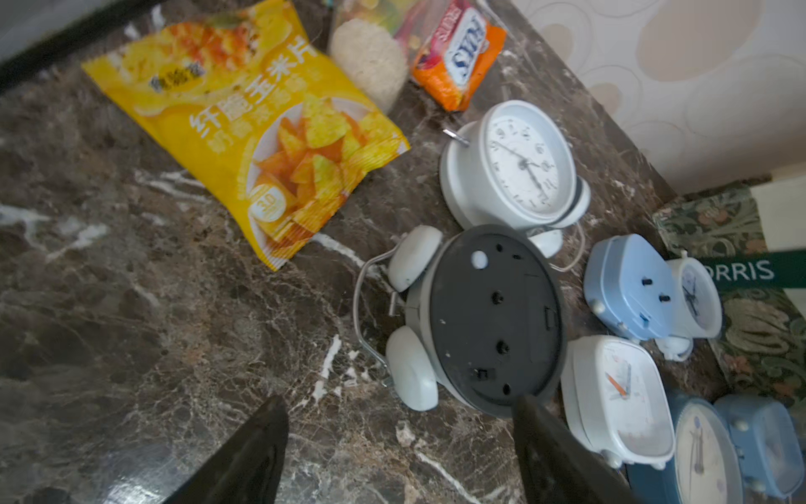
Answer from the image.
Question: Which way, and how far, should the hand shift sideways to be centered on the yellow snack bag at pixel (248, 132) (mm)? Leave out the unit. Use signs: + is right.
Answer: -89

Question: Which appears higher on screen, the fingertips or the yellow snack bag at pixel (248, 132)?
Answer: The yellow snack bag at pixel (248, 132)

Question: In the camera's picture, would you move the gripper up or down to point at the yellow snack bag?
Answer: up

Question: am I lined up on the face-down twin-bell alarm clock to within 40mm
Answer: No

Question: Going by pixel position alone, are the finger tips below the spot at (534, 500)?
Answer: No

